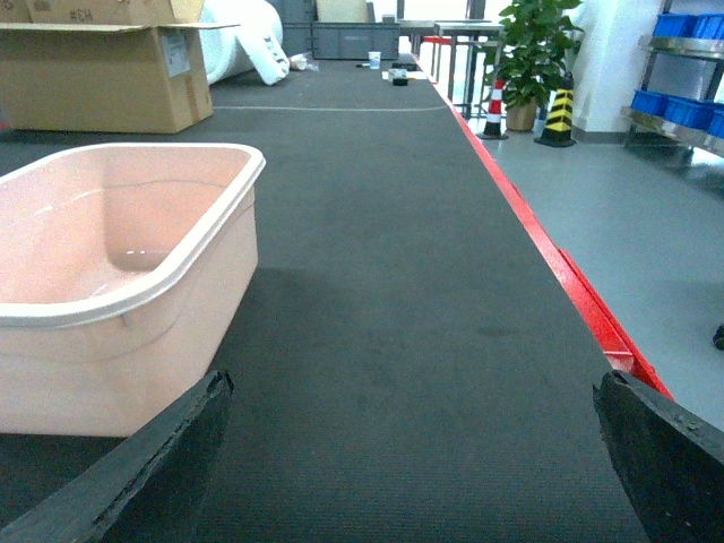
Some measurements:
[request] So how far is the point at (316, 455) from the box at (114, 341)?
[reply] It's about 6.5 inches.
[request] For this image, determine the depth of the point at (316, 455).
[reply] The depth is 13.5 inches.
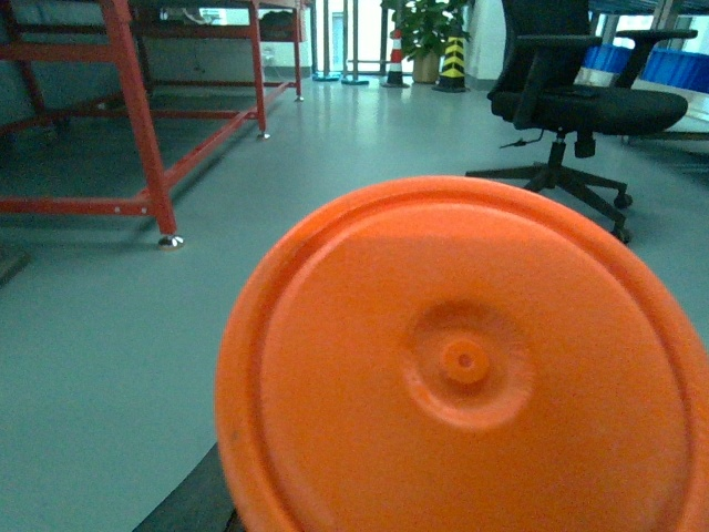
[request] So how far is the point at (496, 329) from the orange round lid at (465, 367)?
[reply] It's about 0.3 inches.
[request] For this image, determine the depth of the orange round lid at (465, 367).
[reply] The depth is 2.7 inches.
